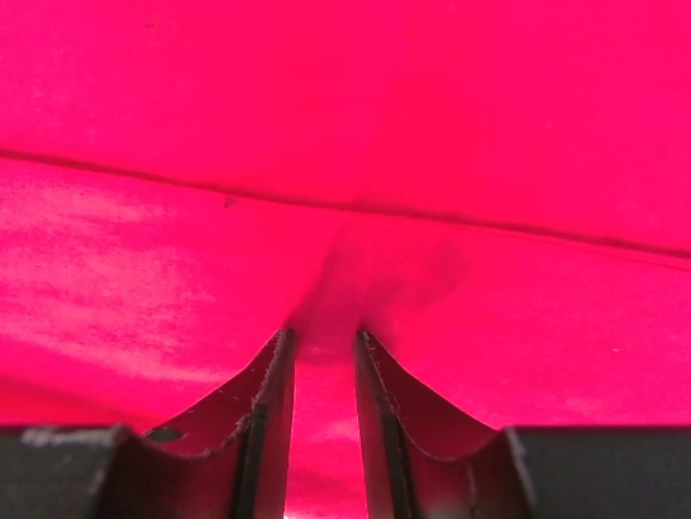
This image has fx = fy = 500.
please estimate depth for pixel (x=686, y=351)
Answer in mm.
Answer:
about 145 mm
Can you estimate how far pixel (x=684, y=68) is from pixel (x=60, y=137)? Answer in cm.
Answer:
about 15.6 cm
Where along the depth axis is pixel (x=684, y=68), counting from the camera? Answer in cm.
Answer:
about 12.0 cm
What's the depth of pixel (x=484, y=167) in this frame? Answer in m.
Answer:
about 0.130 m
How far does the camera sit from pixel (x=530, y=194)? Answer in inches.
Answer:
about 5.2 in
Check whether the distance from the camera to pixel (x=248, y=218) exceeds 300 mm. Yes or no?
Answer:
no
